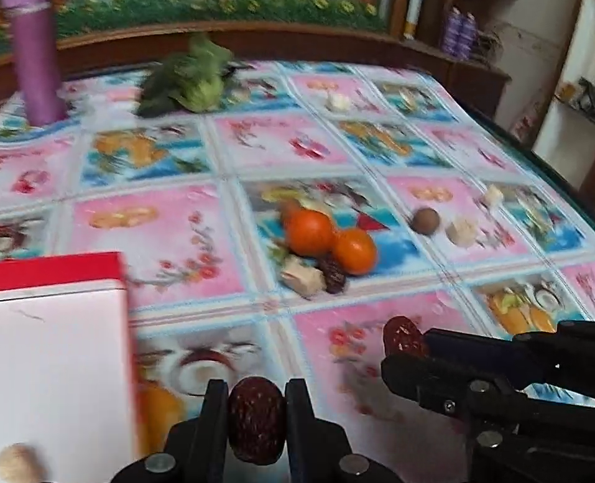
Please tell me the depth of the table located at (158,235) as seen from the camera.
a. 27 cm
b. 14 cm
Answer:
a
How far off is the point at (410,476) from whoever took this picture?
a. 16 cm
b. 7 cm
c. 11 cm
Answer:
a
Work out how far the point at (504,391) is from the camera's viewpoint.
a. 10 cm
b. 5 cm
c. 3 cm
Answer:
a
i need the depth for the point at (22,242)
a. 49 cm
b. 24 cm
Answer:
b
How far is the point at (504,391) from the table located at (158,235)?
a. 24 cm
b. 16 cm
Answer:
a
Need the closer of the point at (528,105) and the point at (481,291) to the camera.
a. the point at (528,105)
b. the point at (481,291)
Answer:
b
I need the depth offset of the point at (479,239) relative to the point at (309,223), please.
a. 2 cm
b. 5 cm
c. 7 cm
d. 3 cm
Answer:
c
